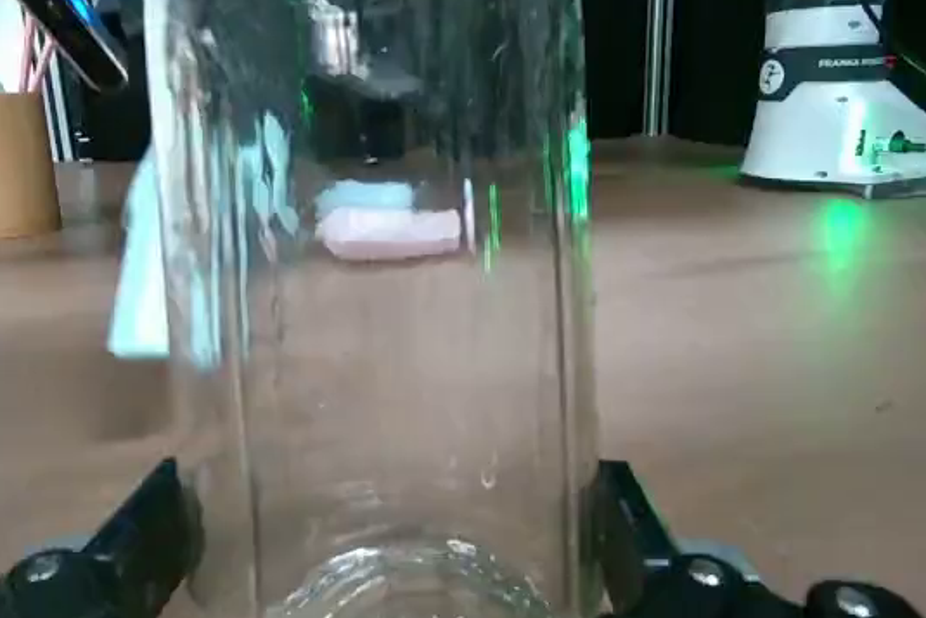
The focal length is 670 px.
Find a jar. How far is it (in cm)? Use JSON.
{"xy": [372, 146], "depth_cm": 11.3}
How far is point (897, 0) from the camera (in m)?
0.692
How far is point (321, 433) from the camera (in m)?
0.120
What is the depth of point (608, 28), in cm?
132.1
